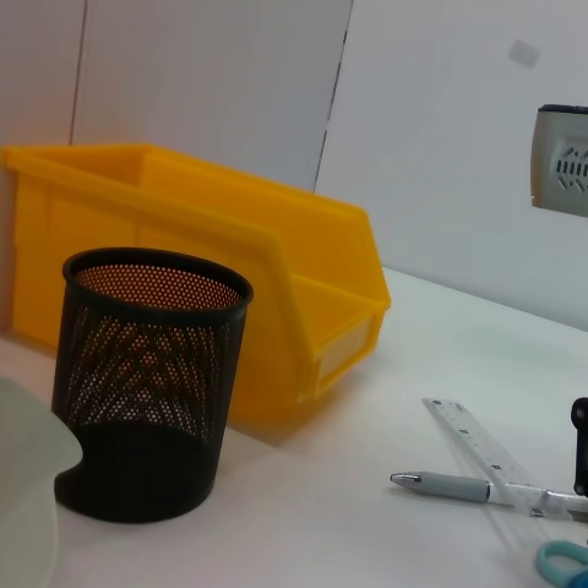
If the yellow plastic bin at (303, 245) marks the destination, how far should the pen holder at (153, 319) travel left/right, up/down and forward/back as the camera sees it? 3.6 cm right, then 4.6 cm up, then 23.1 cm forward
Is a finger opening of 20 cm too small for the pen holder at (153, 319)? nope
